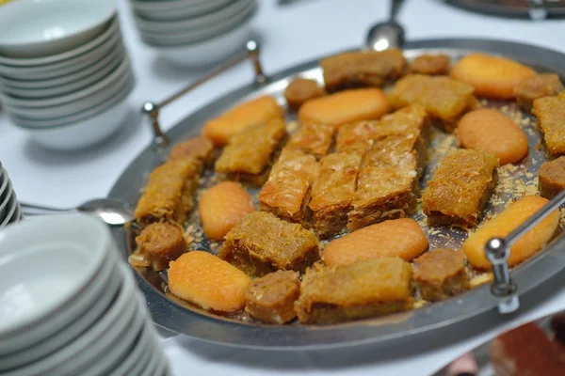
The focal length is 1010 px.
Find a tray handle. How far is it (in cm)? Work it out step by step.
Pixel: (158, 106)
Edges: (151, 123), (260, 50)
Apparent size = sqrt((260 - 151)^2 + (123 - 50)^2) = 131 px
Actual size: about 11.4 cm
Distance = focal length * actual size / apparent size = 1010 * 11.4 / 131 = 87.9 cm
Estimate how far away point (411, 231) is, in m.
0.701
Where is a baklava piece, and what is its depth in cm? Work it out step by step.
Pixel: (354, 290)
Edges: (297, 302), (410, 280)
Apparent size = sqrt((410 - 297)^2 + (302 - 280)^2) = 115 px
Actual size: about 7.5 cm
Distance = focal length * actual size / apparent size = 1010 * 7.5 / 115 = 65.9 cm
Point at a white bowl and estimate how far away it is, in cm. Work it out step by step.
Pixel: (83, 130)
Edges: (38, 143), (126, 116)
Apparent size = sqrt((126 - 38)^2 + (143 - 116)^2) = 92 px
Actual size: about 8.2 cm
Distance = focal length * actual size / apparent size = 1010 * 8.2 / 92 = 90.0 cm
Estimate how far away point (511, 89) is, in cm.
81.7
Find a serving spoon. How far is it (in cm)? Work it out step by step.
Pixel: (90, 207)
Edges: (22, 208), (133, 211)
Apparent size = sqrt((133 - 22)^2 + (211 - 208)^2) = 111 px
Actual size: about 8.7 cm
Distance = focal length * actual size / apparent size = 1010 * 8.7 / 111 = 79.2 cm
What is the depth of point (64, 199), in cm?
86.3
